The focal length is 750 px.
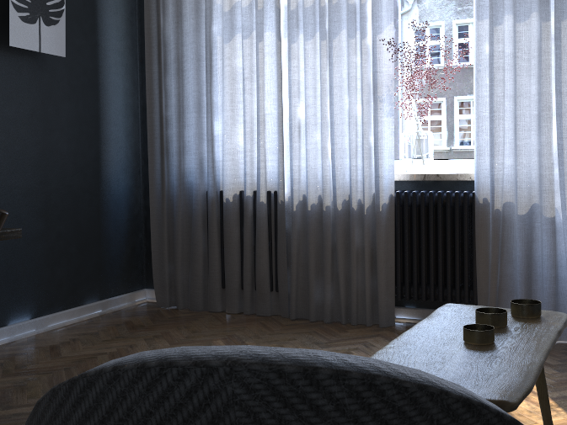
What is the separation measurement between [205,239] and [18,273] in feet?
3.64

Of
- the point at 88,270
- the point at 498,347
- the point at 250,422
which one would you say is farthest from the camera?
the point at 88,270

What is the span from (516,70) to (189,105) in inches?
77.8

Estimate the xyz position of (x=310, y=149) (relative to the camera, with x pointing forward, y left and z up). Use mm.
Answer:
(4185, -152, 356)

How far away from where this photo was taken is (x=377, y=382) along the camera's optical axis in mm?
453

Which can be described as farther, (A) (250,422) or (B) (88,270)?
(B) (88,270)

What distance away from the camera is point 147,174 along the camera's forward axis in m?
4.95

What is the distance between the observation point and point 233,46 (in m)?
4.42

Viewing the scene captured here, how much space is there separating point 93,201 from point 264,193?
106cm

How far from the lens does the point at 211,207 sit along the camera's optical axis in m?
4.53

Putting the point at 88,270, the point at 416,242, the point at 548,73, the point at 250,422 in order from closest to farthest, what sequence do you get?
the point at 250,422 < the point at 548,73 < the point at 416,242 < the point at 88,270

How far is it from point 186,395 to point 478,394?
85cm

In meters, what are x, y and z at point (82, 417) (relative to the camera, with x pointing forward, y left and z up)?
(0.51, 0.14, -0.14)

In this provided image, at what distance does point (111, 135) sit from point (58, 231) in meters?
0.74

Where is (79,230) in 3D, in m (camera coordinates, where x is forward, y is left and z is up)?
(4.45, 1.20, -0.10)

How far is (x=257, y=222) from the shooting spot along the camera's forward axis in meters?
4.38

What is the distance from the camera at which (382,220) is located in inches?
159

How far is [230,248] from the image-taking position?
4.49 metres

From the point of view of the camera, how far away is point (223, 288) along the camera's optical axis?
4.57 meters

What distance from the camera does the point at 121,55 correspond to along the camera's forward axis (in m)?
4.76

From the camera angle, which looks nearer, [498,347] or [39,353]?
[498,347]

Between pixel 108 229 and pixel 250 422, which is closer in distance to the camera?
pixel 250 422

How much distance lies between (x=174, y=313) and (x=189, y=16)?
1.81 m
